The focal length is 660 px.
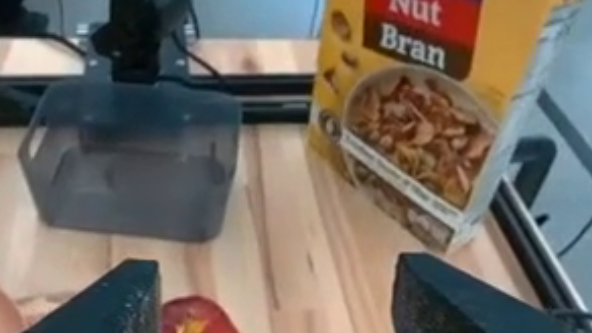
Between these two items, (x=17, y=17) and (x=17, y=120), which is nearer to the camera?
(x=17, y=120)

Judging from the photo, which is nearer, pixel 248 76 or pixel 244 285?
pixel 244 285

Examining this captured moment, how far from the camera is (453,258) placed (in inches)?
25.89

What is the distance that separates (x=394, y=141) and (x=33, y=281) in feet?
1.161

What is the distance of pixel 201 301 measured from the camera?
1.520ft

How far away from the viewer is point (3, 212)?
0.612m

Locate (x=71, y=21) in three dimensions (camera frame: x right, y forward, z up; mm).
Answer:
(-795, 2249, 514)

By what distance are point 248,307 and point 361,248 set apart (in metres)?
0.134

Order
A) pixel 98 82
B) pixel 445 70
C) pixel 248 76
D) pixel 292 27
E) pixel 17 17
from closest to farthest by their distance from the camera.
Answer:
pixel 445 70 → pixel 98 82 → pixel 248 76 → pixel 17 17 → pixel 292 27

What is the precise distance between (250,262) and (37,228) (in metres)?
0.205

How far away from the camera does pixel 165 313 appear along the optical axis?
45.2cm

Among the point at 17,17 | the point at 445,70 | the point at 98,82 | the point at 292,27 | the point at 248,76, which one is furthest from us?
the point at 292,27

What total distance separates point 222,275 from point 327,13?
25.8cm

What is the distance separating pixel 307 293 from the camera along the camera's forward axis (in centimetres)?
59.6

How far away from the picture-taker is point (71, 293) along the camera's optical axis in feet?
1.806

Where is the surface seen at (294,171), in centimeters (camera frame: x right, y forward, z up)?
(-0.3, 71.6, -0.5)

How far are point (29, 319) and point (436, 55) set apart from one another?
0.397 m

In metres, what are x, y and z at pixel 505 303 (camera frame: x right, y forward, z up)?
(0.026, 0.086, -0.017)

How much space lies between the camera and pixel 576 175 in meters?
2.132

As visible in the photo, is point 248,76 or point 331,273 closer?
point 331,273

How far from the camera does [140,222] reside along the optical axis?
601mm

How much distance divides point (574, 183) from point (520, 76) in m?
1.733

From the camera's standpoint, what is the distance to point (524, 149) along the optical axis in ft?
2.427
